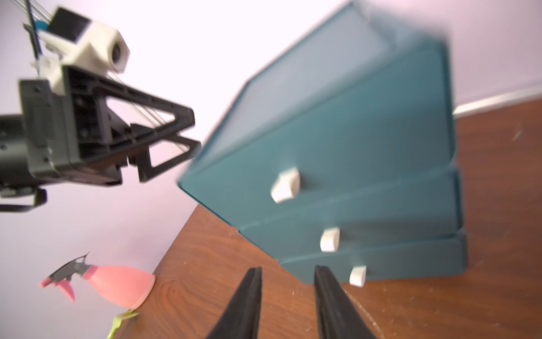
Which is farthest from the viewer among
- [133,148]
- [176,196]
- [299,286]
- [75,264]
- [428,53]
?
[176,196]

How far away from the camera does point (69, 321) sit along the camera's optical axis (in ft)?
1.57

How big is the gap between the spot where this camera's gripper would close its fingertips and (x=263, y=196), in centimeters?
6.8

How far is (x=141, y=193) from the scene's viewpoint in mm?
633

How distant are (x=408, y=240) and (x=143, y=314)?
627 mm

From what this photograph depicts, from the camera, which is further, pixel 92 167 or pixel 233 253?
pixel 233 253

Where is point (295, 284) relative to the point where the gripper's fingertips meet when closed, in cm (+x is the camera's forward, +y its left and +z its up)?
(20.0, -2.8, -11.5)

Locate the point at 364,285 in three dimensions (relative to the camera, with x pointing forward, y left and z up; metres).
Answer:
(0.239, -0.111, -0.136)

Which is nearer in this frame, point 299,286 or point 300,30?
point 299,286

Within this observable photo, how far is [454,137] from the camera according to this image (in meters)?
0.10

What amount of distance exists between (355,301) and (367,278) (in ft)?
0.10

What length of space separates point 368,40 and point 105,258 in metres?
0.76

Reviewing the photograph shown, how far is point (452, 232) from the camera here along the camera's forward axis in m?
0.15

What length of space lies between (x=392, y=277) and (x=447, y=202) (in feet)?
0.43

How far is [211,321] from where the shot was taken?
34.4 cm

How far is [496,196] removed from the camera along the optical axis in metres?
0.22

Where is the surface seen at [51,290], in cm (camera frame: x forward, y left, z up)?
(46.6, 55.4, -27.4)

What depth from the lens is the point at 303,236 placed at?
18.6 cm

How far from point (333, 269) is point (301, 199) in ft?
0.40

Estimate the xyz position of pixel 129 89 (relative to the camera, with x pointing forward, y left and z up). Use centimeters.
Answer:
(15.2, 11.8, 6.0)

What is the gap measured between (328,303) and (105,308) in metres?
0.74

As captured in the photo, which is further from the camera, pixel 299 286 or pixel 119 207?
pixel 119 207

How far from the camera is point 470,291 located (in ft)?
0.61

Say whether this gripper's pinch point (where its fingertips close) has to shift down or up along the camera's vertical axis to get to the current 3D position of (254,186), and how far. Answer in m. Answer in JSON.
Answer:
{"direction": "up", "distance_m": 0.039}

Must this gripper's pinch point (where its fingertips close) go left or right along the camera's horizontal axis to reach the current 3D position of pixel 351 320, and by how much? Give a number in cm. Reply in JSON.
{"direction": "right", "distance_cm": 2.3}

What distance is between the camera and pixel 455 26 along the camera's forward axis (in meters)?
0.26

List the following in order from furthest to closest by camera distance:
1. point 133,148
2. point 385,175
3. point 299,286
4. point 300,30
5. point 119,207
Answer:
point 119,207 > point 300,30 > point 299,286 > point 133,148 > point 385,175
